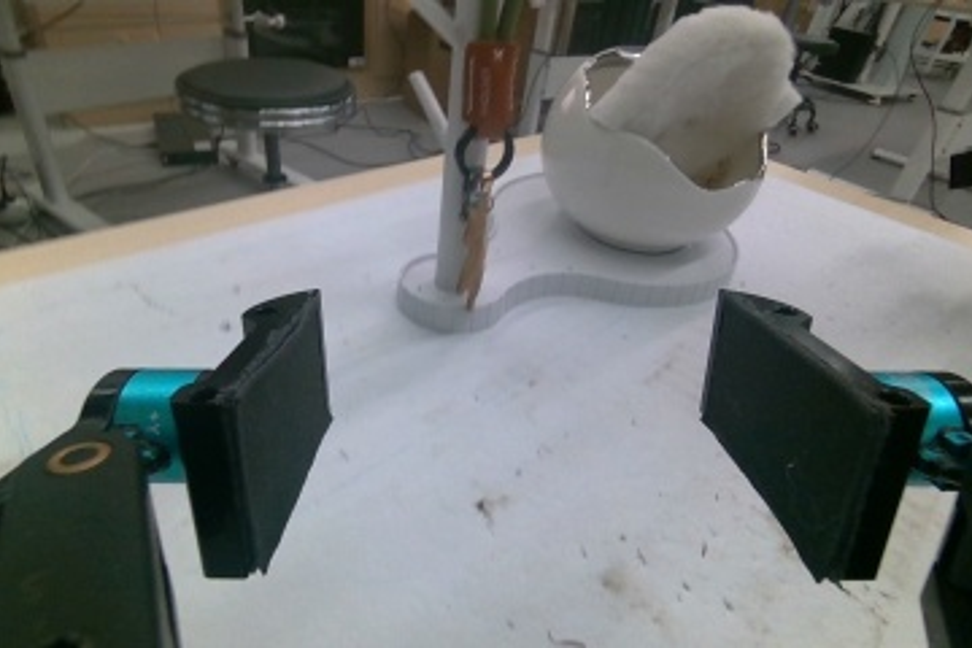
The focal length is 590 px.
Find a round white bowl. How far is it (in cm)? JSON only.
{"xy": [622, 187], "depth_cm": 32.4}
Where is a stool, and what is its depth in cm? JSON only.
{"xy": [268, 95], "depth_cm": 98.8}
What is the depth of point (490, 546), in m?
0.198
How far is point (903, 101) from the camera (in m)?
4.164
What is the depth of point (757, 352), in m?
0.092
